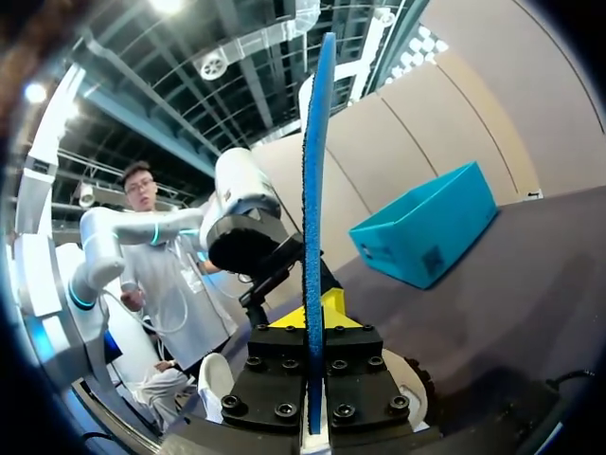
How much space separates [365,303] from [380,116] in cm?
190.3

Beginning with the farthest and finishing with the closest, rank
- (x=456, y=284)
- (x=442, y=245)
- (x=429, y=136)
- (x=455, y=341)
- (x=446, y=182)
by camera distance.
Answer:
(x=429, y=136) → (x=446, y=182) → (x=442, y=245) → (x=456, y=284) → (x=455, y=341)

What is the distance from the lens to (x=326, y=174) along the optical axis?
183.0cm

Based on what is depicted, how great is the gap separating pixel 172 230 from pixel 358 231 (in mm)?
616

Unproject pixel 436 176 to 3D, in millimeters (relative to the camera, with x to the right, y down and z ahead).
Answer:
(1185, -555, 1648)

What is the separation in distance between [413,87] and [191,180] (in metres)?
7.108

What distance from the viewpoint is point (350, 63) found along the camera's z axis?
12.480 ft

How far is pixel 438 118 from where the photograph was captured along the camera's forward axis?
1.439m

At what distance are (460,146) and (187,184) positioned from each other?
301.67 inches

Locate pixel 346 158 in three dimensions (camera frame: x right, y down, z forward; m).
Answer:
(0.295, -0.737, 1.868)

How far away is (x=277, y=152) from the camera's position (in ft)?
5.547

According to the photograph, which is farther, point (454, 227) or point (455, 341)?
point (454, 227)

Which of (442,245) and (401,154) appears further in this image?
(401,154)

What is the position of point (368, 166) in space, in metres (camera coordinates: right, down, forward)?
(0.511, -0.651, 1.823)

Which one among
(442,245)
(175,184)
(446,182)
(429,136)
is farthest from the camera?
(175,184)

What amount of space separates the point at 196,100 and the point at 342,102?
14.360 feet

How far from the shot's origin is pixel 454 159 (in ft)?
4.946

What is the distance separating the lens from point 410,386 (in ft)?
0.308

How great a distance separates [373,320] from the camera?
340 mm

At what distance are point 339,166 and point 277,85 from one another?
435.2 centimetres

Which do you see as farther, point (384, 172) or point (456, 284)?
point (384, 172)

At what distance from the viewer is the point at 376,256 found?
0.505m

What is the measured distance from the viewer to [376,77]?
4.565 meters
